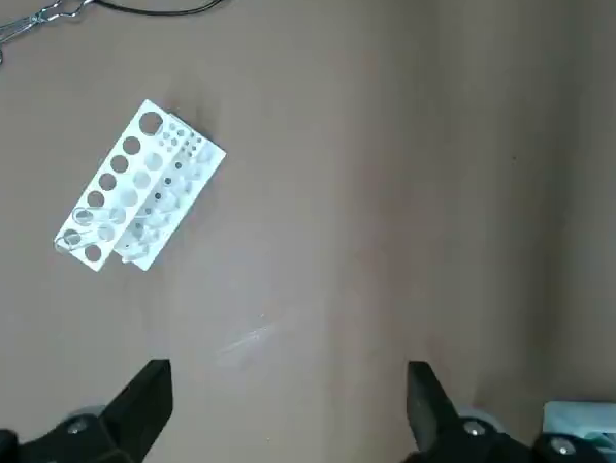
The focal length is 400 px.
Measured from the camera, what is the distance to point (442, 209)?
1.973 ft

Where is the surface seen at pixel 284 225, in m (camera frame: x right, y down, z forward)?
(-0.036, -0.008, 0.609)

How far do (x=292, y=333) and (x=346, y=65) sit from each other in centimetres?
41.0

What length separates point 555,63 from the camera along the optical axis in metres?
0.576

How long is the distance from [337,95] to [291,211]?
18.3 cm

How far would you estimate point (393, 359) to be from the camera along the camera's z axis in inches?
24.76

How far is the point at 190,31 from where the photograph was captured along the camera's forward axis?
58.2 centimetres

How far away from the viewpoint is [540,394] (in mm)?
630

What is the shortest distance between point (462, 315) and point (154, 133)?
51.8 centimetres

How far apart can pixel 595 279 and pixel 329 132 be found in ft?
1.541

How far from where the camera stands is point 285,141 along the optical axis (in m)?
0.595

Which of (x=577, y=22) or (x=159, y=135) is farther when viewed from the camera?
(x=577, y=22)

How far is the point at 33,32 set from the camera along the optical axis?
587 millimetres

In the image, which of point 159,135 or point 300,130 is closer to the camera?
point 159,135

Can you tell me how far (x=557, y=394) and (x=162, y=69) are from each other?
792 mm

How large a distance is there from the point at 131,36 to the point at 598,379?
89.1 centimetres

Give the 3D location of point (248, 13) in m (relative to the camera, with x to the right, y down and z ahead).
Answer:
(-0.086, -0.312, 0.577)

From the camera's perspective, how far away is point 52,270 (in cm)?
62.3

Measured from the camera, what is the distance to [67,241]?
1.704ft

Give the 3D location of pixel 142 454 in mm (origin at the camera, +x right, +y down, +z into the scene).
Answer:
(-48, 65, 116)
